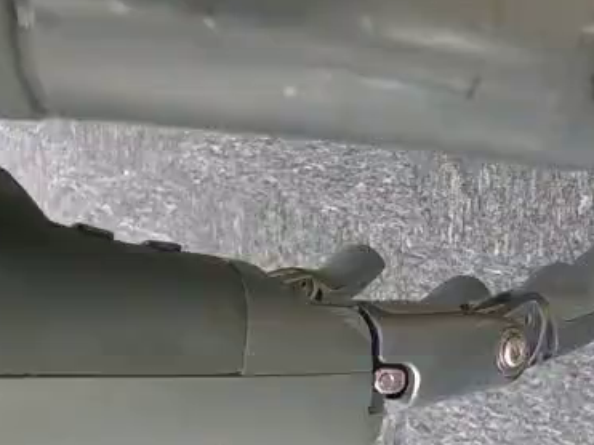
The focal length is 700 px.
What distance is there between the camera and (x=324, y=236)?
1013 millimetres

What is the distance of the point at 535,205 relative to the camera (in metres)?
0.74

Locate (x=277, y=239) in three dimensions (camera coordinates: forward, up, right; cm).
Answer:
(108.8, -2.5, -2.3)

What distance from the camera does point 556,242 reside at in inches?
28.69

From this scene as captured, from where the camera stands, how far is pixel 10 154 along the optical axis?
1.78 metres

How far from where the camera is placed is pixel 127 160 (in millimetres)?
1378

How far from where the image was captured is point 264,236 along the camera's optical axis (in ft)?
3.64

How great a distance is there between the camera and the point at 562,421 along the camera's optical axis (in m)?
0.77

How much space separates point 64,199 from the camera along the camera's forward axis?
1611mm

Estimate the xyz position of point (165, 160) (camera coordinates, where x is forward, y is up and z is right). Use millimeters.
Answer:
(1279, 108, -218)

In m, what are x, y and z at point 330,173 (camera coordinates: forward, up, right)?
(0.976, 0.068, 0.050)

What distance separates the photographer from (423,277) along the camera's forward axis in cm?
88.7
